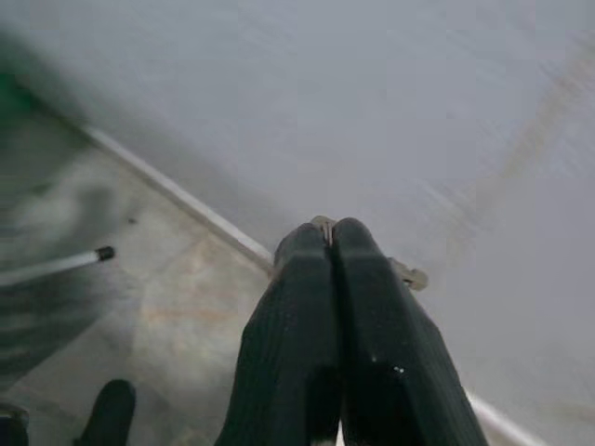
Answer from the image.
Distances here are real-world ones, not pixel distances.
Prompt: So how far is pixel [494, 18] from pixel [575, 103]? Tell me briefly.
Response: I'd say 2.0 inches.

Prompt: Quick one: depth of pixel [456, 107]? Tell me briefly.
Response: Its depth is about 7.6 inches.

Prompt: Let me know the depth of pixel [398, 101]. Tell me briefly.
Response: Its depth is about 8.4 inches.

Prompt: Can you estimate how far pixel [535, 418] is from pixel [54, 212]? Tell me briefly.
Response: Around 38.6 inches, point to point.

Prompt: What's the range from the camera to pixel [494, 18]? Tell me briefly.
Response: Approximately 6.0 inches.

